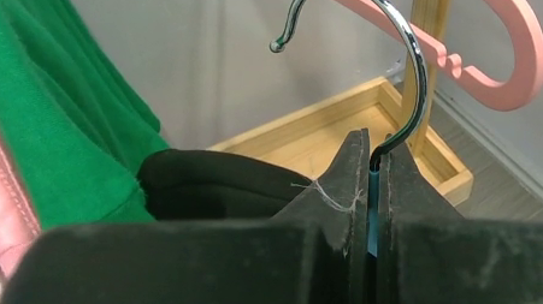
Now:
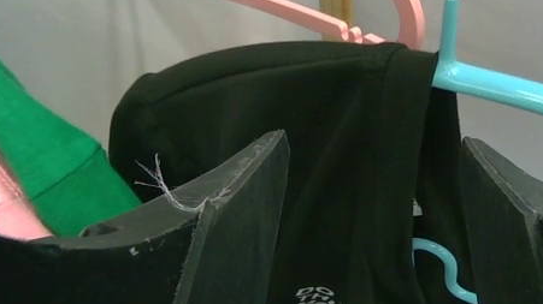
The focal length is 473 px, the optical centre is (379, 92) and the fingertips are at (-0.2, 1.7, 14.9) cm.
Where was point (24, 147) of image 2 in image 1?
[50, 183]
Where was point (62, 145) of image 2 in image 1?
[93, 185]
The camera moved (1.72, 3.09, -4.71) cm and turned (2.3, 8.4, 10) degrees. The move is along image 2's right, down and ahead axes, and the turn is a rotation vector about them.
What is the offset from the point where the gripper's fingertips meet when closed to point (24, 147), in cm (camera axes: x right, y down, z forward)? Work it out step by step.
Match in image 1: (50, 183)
Lens distortion: small
Corrected for the turn = (50, 183) rotated by (-2.3, -8.4, -10) degrees = (-43, 286)
Disparity in y = 286 - 147 = 139 px
Pixels from centre = 286 - 92 = 194 px
Depth = (focal length * move down - pixels from centre * move ahead) / disparity = (473 * 3.09 - 194 * (-4.71)) / 139 = (1461.57 - (-913.74)) / 139 = 2375.31 / 139 = 17.1 cm
Right of the camera ≈ -13.0 cm
Down from the camera ≈ 2.0 cm
Offset = (right, down, depth) - fingertips = (-13.0, 2.0, 17.1) - (-0.2, 1.7, 14.9) = (-12.8, 0.3, 2.2) cm
If I closed now, would that point be between the fingertips? no
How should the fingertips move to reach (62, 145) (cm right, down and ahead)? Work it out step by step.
Match in image 1: (93, 185)
Lens distortion: small
Corrected for the turn = (93, 185) rotated by (-2.3, -8.4, -10) degrees = (10, 277)
Disparity in y = 277 - 145 = 132 px
Pixels from centre = 277 - 92 = 185 px
Depth = (focal length * move down - pixels from centre * move ahead) / disparity = (473 * 3.09 - 185 * (-4.71)) / 132 = (1461.57 - (-871.35)) / 132 = 2332.92 / 132 = 17.7 cm
Right of the camera ≈ -12.1 cm
Down from the camera ≈ 2.0 cm
Offset = (right, down, depth) - fingertips = (-12.1, 2.0, 17.7) - (-0.2, 1.7, 14.9) = (-11.9, 0.3, 2.8) cm
If I closed now, would that point be between the fingertips? no
